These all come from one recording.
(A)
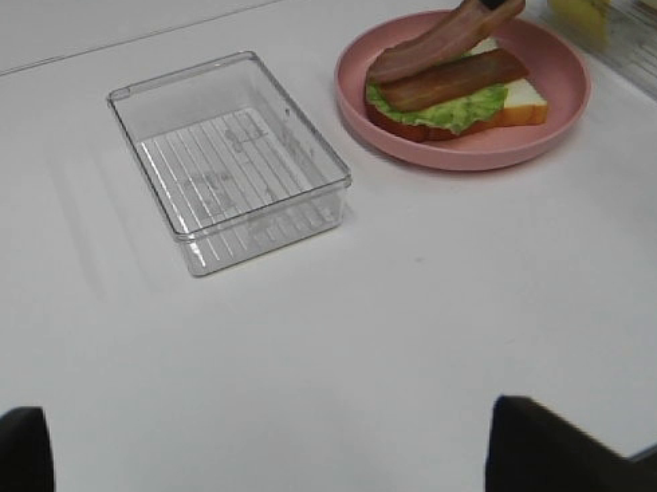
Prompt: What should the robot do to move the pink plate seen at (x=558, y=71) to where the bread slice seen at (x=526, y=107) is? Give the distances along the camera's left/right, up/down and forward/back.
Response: Left: 1.6 inches / down: 1.6 inches / back: 1.4 inches

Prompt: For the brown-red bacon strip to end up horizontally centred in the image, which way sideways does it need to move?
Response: Left

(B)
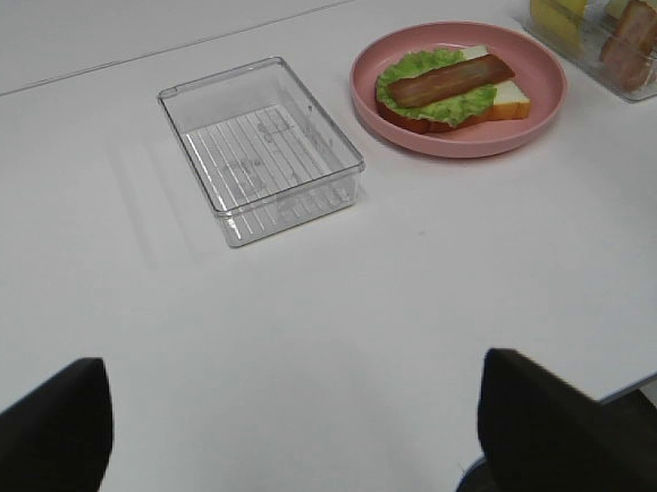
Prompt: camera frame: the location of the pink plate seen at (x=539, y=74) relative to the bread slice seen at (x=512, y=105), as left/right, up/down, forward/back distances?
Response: Right: 1.6 inches / up: 1.6 inches / forward: 1.4 inches

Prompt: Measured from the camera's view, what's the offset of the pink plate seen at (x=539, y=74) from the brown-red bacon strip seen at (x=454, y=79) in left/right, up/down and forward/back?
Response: Right: 3.7 inches / up: 0.5 inches / forward: 0.8 inches

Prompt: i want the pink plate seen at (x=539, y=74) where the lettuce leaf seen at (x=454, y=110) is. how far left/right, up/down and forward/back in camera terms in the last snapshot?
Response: Left: 3.9 inches / down: 1.8 inches / back: 1.7 inches

